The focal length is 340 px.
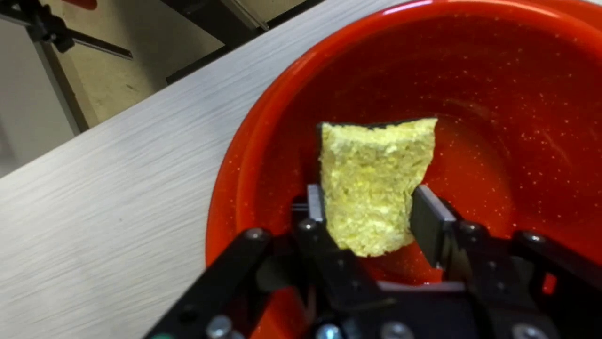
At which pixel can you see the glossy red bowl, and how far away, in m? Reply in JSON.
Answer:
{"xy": [494, 155], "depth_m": 0.174}

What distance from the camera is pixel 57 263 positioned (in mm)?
230

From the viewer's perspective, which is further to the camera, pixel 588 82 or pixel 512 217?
pixel 512 217

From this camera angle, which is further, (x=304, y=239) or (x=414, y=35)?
(x=414, y=35)

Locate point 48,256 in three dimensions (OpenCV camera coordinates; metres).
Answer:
(-0.168, 0.058, 0.231)

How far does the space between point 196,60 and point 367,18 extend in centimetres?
107.3

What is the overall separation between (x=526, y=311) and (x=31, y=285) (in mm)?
286

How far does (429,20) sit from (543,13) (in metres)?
0.041

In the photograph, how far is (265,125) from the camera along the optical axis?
0.157 meters

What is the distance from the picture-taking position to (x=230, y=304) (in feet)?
0.299

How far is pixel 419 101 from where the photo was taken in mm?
175

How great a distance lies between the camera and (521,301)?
3.35 inches

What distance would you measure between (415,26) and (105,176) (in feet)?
0.641

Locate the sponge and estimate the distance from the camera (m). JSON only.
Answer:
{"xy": [378, 159], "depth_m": 0.150}

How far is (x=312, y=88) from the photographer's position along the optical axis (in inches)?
6.18

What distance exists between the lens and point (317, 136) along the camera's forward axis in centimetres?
16.1

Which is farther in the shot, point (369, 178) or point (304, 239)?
point (369, 178)

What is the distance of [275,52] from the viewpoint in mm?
191

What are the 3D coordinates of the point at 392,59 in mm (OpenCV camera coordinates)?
(42, -50, 156)
